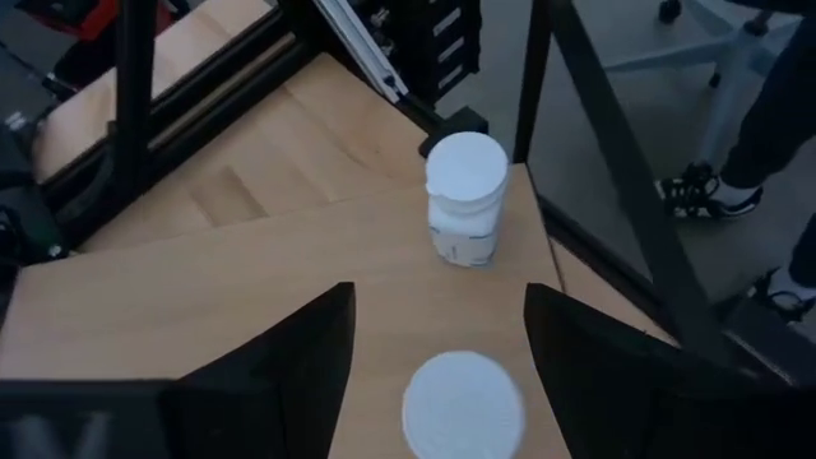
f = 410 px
(1) In a coordinate system for this image where y increases upward, would the white-capped medicine bottle at (466, 166) get a higher y value than the white cap at (463, 409)?
Solution: Yes
(2) After turning the picture upside down, would the white-capped medicine bottle at (466, 166) end up nearer the bottom edge than the white cap at (463, 409)?
Solution: Yes
